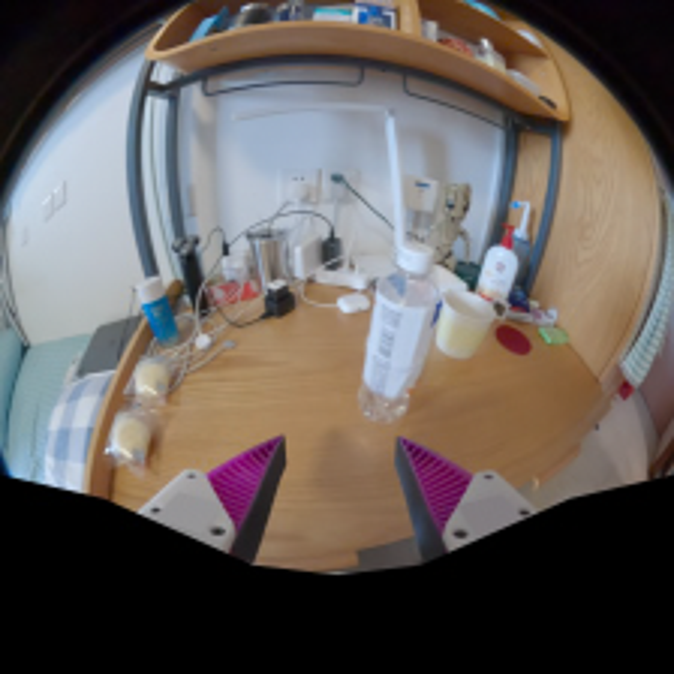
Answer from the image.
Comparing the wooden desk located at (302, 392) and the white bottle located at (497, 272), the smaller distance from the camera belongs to the wooden desk.
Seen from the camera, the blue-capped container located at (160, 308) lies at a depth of 13 inches.
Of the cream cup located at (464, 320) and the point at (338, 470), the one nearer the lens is the point at (338, 470).
